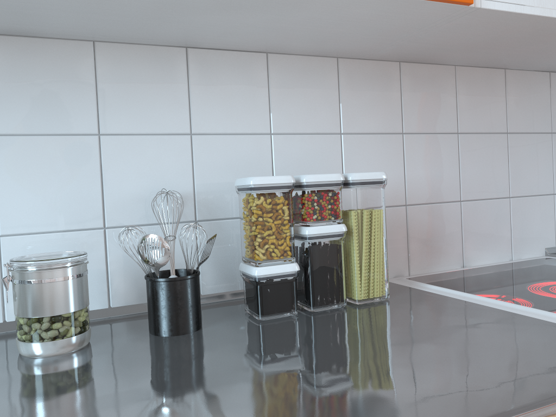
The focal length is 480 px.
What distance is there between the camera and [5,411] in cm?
55

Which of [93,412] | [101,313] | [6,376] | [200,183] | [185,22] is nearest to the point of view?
[93,412]

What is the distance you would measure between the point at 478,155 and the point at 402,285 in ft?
1.62

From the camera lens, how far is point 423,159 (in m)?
1.27

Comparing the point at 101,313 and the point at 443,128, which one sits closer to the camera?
the point at 101,313

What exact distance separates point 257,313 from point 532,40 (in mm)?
889

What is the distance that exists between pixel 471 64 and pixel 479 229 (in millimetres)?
457

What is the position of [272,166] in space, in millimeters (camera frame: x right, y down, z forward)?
(20, -83, 1105)

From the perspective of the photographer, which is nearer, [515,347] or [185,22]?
[515,347]

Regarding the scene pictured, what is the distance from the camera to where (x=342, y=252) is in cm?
93

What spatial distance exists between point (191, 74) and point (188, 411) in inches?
28.1

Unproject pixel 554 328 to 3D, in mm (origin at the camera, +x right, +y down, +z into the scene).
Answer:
(447, 193, 738)

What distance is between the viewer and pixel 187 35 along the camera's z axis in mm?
949

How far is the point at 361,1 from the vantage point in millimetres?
824

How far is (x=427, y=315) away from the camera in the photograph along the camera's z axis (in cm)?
85

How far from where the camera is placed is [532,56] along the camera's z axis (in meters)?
1.26

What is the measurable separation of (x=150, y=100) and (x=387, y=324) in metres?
0.64

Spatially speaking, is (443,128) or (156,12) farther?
(443,128)

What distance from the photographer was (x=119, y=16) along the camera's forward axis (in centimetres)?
83

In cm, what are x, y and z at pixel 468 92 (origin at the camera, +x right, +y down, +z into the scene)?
(57, -31, 133)

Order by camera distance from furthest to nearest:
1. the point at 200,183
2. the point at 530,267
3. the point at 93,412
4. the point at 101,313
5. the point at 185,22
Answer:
the point at 530,267
the point at 200,183
the point at 101,313
the point at 185,22
the point at 93,412

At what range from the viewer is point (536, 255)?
144 centimetres

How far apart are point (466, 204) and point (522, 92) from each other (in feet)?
1.29
